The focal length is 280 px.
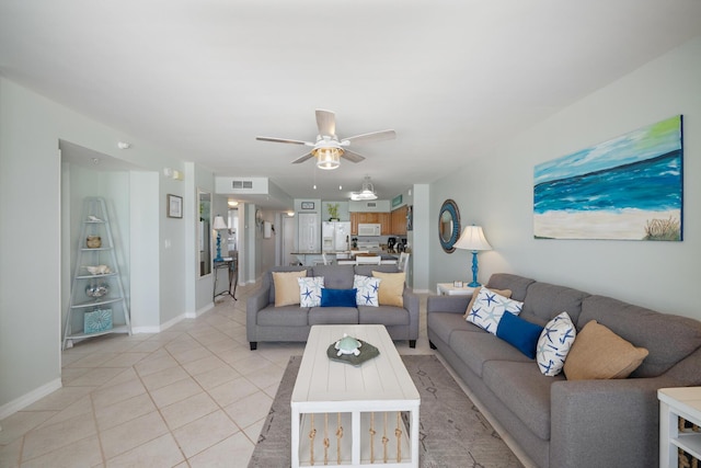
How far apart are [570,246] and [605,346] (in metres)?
1.17

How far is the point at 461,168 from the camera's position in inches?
182

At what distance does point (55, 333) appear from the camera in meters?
2.41

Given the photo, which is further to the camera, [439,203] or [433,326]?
[439,203]

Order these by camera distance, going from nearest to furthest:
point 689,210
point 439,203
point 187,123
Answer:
point 689,210
point 187,123
point 439,203

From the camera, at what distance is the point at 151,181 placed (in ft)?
12.3

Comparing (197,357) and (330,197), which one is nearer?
(197,357)

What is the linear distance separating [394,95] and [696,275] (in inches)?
88.3

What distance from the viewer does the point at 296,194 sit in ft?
26.1

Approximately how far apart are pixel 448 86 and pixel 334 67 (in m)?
0.88

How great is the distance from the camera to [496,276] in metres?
3.16

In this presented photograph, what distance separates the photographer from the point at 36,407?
2.16 meters

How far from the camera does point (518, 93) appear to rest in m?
2.22

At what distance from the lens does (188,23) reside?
4.91 feet

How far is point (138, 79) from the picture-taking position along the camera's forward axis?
2.04 metres

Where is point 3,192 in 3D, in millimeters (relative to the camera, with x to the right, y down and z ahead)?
(-2531, -304, 2035)

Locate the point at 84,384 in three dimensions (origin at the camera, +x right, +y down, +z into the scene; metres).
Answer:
(-2.37, 1.34, 2.49)

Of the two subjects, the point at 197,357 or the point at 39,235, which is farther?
the point at 197,357

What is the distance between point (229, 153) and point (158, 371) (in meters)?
2.74

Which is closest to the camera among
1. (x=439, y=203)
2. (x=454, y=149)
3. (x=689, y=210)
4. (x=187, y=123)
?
(x=689, y=210)

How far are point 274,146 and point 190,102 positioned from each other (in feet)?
4.05

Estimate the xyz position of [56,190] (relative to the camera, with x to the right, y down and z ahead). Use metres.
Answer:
(-2.54, -0.38, 2.41)

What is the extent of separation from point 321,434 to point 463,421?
1039 millimetres
